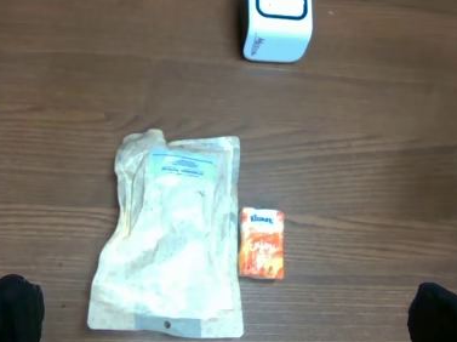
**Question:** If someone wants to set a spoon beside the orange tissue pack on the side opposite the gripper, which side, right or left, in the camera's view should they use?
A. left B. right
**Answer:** B

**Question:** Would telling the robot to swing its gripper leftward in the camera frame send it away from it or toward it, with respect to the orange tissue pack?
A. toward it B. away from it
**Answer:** B

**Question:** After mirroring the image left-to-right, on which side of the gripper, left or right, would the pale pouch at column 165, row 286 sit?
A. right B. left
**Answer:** A

